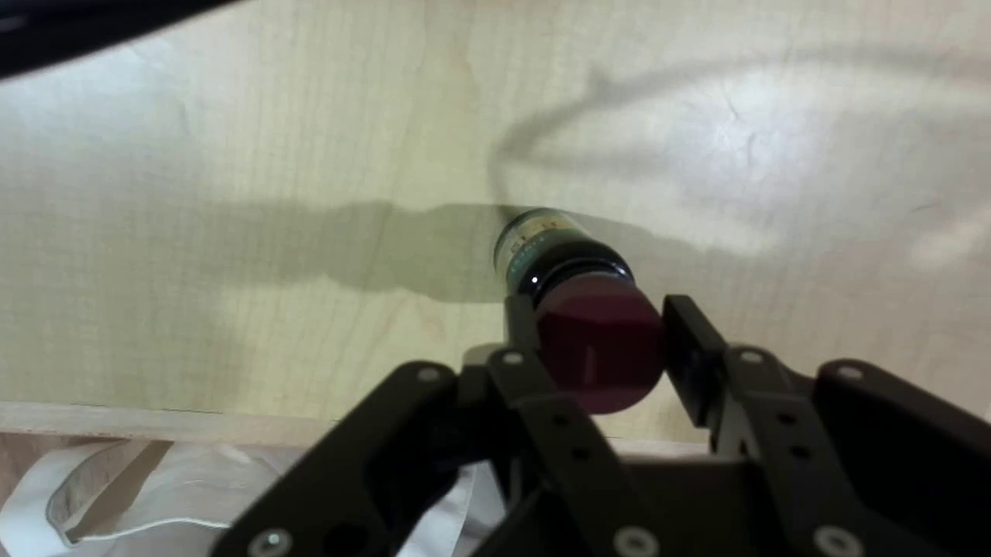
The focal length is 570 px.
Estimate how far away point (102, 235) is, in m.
0.243
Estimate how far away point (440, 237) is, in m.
0.263
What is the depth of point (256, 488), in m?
0.277
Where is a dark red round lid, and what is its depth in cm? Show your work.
Position in the image: (597, 314)
Endpoints: (593, 274), (609, 412)
Apparent span = √((609 - 593)² + (412 - 274)²) = 139 px
Physical span ≈ 4.2 cm
Distance from the camera = focal length × physical span / apparent span = 570 × 4.2 / 139 = 17.2 cm
